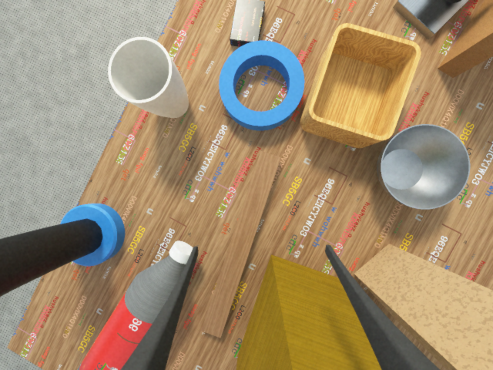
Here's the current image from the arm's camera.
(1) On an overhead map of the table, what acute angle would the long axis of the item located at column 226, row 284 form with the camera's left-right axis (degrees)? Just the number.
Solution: 72
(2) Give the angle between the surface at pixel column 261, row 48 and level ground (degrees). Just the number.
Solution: 0
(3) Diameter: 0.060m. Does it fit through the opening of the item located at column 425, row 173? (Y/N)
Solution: Y
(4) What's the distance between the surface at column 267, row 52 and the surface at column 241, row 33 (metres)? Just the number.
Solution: 0.051
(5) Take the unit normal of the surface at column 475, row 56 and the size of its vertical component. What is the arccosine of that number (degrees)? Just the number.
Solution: 90
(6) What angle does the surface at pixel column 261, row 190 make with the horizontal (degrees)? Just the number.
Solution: 0
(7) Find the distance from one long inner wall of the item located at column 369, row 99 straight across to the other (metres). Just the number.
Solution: 0.092
